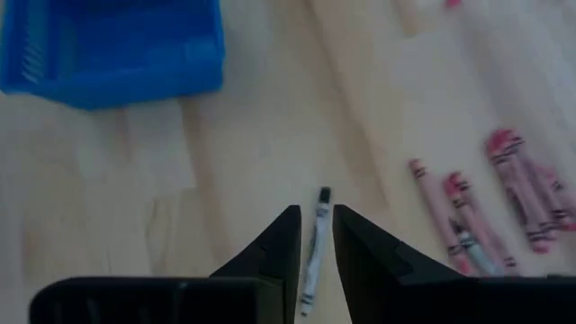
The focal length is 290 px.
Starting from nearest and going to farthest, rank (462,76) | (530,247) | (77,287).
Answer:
(77,287), (530,247), (462,76)

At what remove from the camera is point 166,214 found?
0.226 metres

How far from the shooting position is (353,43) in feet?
0.862

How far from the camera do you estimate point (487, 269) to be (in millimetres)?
204

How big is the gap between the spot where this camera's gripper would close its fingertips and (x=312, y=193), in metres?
0.119

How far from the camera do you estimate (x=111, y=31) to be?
0.877 ft

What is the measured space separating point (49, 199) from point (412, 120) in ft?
0.989

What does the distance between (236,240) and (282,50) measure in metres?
0.168

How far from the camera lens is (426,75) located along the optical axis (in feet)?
0.831

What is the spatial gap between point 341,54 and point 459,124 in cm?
11.6

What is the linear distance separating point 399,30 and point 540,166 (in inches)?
6.40

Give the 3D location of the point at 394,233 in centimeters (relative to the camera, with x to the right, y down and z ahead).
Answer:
(7.8, 5.2, 21.9)

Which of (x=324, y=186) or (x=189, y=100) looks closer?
(x=324, y=186)

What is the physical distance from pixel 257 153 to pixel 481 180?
6.99 inches

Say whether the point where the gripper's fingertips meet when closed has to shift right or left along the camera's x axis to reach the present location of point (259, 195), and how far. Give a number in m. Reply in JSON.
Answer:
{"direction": "left", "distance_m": 0.035}

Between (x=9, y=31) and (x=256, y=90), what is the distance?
0.177m

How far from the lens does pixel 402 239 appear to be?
0.217 m

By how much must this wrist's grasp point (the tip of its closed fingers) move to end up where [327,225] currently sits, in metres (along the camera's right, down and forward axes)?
(0.017, 0.028, 0.112)

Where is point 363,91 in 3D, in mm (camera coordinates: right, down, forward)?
(62, -62, 250)

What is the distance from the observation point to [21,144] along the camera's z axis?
244mm

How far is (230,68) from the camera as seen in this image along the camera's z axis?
25.9 cm

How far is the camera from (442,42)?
261 mm

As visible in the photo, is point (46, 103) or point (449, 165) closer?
point (449, 165)

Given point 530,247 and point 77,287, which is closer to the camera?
point 77,287

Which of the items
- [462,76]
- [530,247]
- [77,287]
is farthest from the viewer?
[462,76]

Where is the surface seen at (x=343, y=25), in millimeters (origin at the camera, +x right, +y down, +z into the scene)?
(49, -127, 268)

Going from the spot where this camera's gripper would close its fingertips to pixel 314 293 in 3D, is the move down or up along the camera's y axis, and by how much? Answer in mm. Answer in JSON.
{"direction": "down", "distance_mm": 75}
